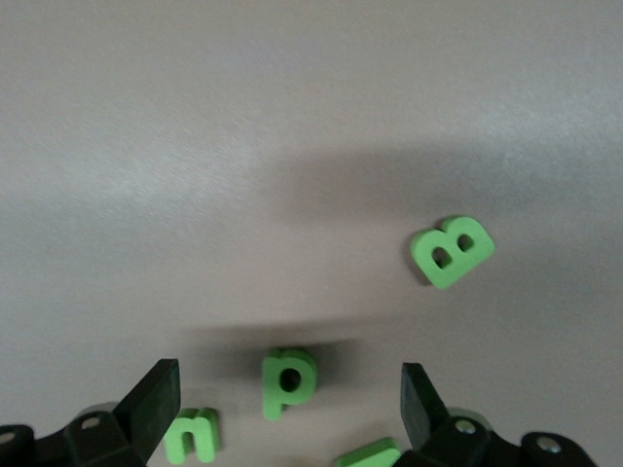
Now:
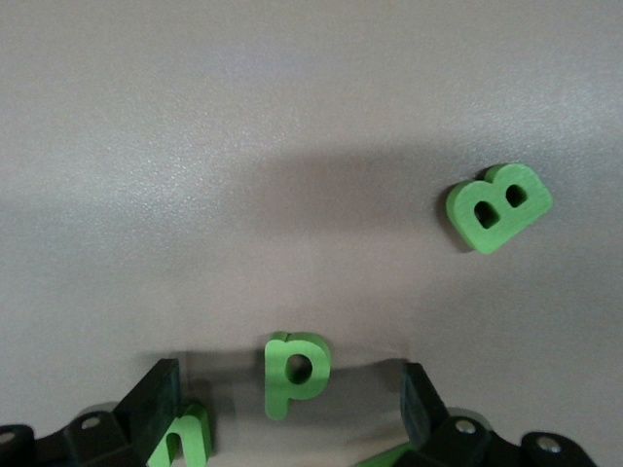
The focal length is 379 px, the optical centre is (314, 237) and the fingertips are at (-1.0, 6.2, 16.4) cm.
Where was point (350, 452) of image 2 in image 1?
[333, 448]
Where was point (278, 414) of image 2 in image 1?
[274, 416]
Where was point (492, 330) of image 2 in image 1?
[449, 348]
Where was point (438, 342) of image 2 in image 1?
[405, 357]
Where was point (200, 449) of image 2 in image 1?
[209, 445]
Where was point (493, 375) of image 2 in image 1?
[450, 384]
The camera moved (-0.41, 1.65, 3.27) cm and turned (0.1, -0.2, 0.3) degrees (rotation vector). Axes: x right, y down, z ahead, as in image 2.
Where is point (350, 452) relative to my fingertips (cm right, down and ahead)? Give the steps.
Match in image 1: (333, 448)
Lens distortion: small
Without the rotation = (333, 448) rotated by (-0.1, 0.2, -0.3) degrees = (335, 449)
Disparity in x = 335 − 350 = -15 px
Pixels from centre = 335 − 314 = 21 px
Depth = (focal length × move right − pixels from centre × move ahead) ÷ disparity = (379 × (-0.41) − 21 × 3.27) ÷ (-15) = (-155.39 − 68.67) ÷ (-15) = -224.06 ÷ (-15) = 14.9 cm
Right of the camera = (x − centre x) × depth ÷ focal length = (350 − 314) × 14.9 ÷ 379 = 1.4 cm
Down from the camera = (y − centre y) × depth ÷ focal length = (452 − 237) × 14.9 ÷ 379 = 8.5 cm
Offset = (right, down, depth) − fingertips = (1.4, 8.5, 14.9) − (-1.0, 6.2, 16.4) = (2.4, 2.3, -1.5) cm
Between the fingers? no
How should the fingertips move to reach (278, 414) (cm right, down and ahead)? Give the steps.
Match in image 1: (274, 416)
Lens distortion: small
Without the rotation = (274, 416) rotated by (-0.1, 0.2, -0.3) degrees = (276, 417)
Disparity in y = 417 − 414 = 3 px, too small to triangulate
Estimated depth ≈ 14.5 cm
Right of the camera = (x − centre x) × depth ÷ focal length = (278 − 314) × 14.5 ÷ 379 = -1.4 cm
Down from the camera = (y − centre y) × depth ÷ focal length = (414 − 237) × 14.5 ÷ 379 = 6.8 cm
Offset = (right, down, depth) − fingertips = (-1.4, 6.8, 14.5) − (-1.0, 6.2, 16.4) = (-0.4, 0.6, -1.9) cm
Between the fingers? yes
